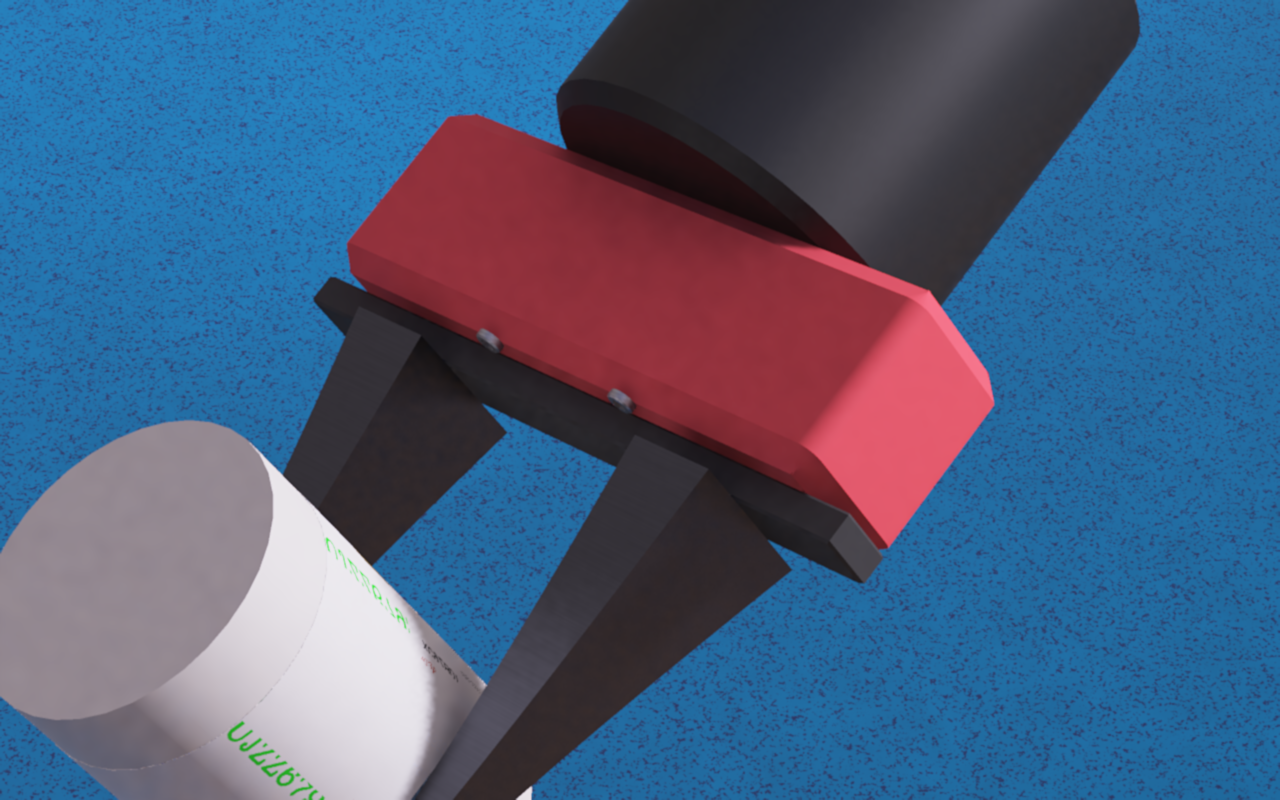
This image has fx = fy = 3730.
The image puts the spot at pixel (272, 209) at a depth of 2.87 meters.
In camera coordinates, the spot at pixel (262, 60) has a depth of 3.04 meters.
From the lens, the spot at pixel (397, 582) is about 2.52 meters away.
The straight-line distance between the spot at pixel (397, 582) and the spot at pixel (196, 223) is 0.45 meters.
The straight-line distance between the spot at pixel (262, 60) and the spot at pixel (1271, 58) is 0.84 meters.
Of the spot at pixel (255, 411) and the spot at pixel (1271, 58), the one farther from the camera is the spot at pixel (1271, 58).
